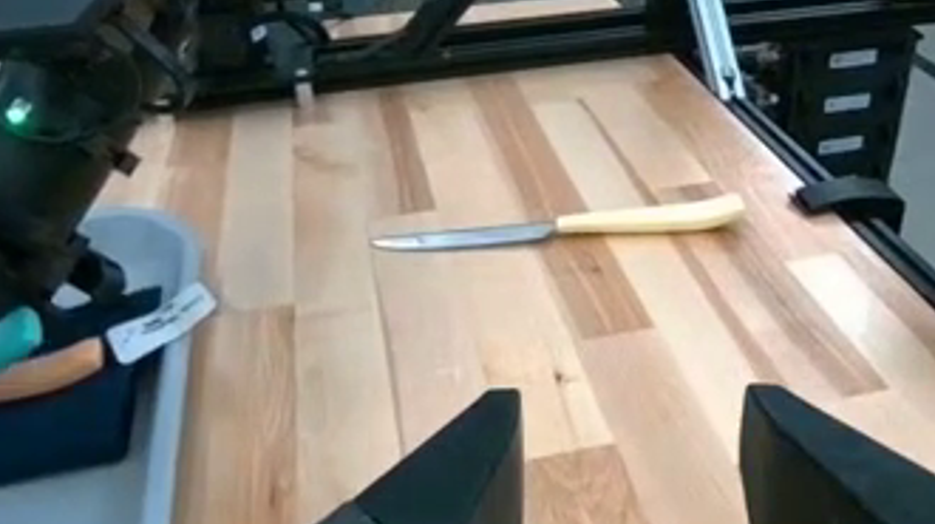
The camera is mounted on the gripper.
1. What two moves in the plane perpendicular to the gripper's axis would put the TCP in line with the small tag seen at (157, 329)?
To line the gripper up with the small tag seen at (157, 329) in its own frame, it should move 7.8 inches to the left and 4.6 inches down.
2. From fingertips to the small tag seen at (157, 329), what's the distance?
The small tag seen at (157, 329) sits 14.7 inches from the gripper's fingertips.
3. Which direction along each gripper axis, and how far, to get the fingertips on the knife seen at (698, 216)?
In the gripper frame, the offset from the fingertips to the knife seen at (698, 216) is 2.8 inches to the right, 3.9 inches down and 16.6 inches forward.
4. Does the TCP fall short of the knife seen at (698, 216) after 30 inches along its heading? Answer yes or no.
No.
